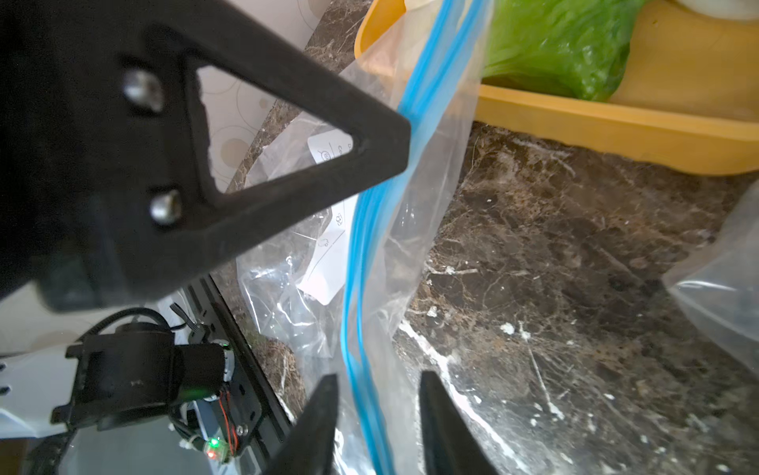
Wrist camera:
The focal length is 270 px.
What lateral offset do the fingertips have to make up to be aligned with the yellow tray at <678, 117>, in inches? Close to 6.0 inches right.
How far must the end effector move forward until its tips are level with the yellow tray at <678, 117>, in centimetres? Still 8.5 centimetres.
